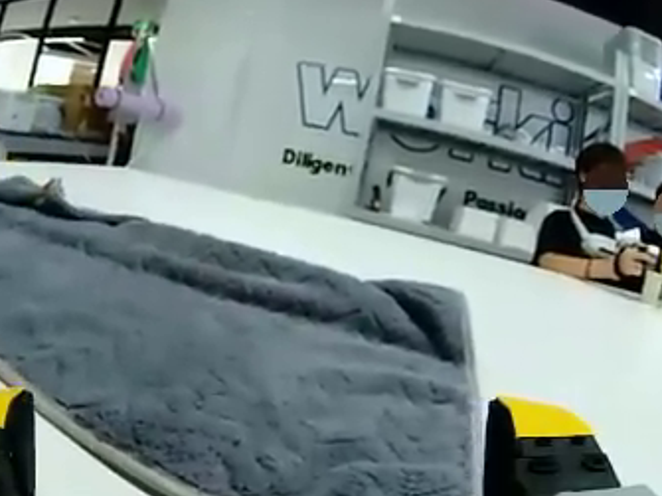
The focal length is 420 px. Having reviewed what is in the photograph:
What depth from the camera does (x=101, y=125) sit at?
2655 millimetres

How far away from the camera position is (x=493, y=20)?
2.572 metres

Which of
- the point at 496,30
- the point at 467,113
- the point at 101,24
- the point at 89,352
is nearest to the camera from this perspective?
the point at 89,352

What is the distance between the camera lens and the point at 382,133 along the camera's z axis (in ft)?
9.070

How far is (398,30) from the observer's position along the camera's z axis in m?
2.222

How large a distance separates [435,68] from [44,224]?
2803 mm

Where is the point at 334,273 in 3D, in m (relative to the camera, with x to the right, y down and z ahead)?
(0.003, 0.020, 0.321)

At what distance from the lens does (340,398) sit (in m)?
0.205

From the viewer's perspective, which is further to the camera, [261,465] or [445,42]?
[445,42]

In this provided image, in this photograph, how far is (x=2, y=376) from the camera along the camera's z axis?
5.35 inches

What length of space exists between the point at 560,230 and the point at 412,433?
140.9 centimetres

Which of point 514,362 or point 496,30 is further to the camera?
point 496,30

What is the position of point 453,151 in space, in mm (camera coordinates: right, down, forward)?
(856, -639, 2739)

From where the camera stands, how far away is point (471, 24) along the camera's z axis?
2.599 m

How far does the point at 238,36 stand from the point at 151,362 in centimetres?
301.2

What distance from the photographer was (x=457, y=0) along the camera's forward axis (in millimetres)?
2589

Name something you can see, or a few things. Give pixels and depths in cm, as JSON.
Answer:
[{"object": "grey towel", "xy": [188, 350], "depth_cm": 21.5}]

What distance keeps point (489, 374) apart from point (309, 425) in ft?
0.561
